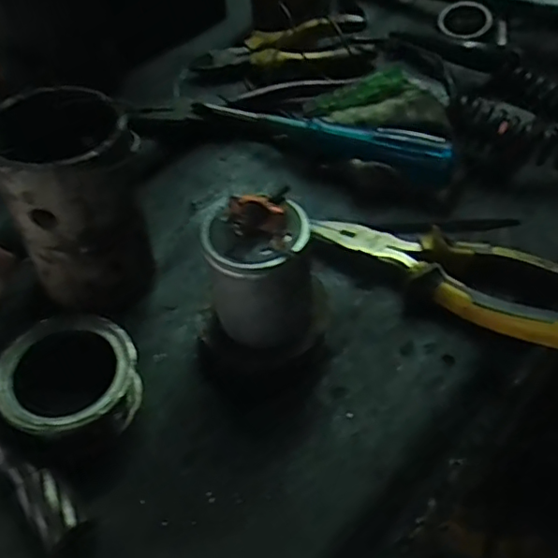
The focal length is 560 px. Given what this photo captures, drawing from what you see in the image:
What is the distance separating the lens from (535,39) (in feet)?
1.721

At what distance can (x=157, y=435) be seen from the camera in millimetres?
281

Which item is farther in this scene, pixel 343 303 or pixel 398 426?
pixel 343 303

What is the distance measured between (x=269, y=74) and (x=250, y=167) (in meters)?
0.111

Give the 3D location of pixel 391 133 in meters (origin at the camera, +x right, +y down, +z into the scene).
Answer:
(0.076, -0.098, 0.380)

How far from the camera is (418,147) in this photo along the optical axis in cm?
37.4

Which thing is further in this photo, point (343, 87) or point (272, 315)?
point (343, 87)

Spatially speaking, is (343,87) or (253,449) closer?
(253,449)

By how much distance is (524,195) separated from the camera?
15.17 inches

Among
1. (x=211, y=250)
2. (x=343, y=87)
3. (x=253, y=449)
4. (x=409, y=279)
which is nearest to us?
(x=211, y=250)

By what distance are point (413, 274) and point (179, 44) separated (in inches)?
14.01

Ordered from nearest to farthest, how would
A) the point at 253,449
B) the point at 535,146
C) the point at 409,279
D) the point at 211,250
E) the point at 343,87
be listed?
the point at 211,250 < the point at 253,449 < the point at 409,279 < the point at 535,146 < the point at 343,87

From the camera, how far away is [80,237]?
0.283 m

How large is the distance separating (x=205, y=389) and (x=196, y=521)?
0.222 feet

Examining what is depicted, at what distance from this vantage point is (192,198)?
40.2 centimetres

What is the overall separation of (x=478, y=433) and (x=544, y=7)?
15.26 inches

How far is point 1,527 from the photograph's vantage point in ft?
0.807

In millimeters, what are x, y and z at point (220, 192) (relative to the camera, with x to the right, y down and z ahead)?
(-42, -62, 404)

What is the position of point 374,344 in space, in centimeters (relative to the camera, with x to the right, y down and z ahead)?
(5.3, 3.6, 31.3)

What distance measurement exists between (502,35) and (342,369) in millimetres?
366

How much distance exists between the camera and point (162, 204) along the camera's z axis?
399 millimetres

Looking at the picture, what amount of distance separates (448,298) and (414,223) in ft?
0.279

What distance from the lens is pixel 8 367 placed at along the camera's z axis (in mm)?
265
